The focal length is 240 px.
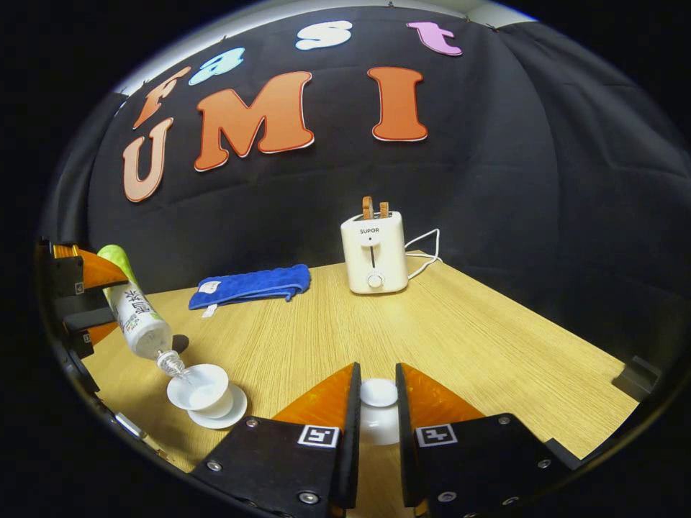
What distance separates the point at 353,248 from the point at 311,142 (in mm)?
380

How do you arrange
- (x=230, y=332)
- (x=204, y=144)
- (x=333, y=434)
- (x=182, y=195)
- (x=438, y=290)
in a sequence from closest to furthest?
(x=333, y=434), (x=230, y=332), (x=438, y=290), (x=204, y=144), (x=182, y=195)

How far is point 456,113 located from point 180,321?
3.491 ft

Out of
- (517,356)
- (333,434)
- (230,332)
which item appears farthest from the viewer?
(230,332)

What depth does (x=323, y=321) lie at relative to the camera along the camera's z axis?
0.392 m

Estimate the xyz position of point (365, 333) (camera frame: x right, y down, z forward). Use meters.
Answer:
(0.029, 0.130, 0.336)

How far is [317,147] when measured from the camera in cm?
57.7

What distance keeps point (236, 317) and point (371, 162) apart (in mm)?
579

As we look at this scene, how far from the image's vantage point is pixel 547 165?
1.497 feet

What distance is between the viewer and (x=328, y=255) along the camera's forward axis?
70.5 cm

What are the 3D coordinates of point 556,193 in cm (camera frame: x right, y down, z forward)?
(64.1, -24.3, 46.2)

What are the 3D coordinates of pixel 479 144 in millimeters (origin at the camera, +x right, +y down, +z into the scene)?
(449, -463, 607)

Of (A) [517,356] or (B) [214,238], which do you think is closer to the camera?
(A) [517,356]

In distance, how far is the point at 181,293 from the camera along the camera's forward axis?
0.640 metres

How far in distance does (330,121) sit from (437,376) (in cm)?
70.0

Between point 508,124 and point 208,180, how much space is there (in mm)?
981

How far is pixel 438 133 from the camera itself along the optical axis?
59.3cm

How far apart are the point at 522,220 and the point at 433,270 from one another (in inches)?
15.04

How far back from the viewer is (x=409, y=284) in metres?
0.500

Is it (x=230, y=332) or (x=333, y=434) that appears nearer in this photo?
(x=333, y=434)

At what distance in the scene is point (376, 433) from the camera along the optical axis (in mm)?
83

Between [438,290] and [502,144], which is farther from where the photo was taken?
[502,144]

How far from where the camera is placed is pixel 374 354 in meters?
0.280
